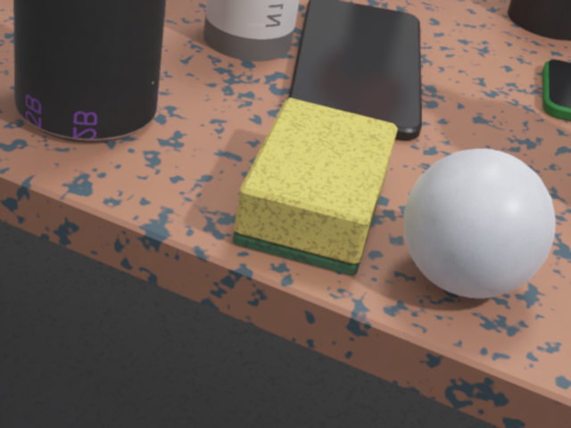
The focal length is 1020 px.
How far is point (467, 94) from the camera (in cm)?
62.1
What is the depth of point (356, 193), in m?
0.459
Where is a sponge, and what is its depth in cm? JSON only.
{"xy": [315, 186], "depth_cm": 45.9}
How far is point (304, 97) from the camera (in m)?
0.572
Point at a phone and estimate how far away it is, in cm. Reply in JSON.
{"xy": [361, 63], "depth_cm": 61.5}
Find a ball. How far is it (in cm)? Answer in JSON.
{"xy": [479, 223], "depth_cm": 42.0}
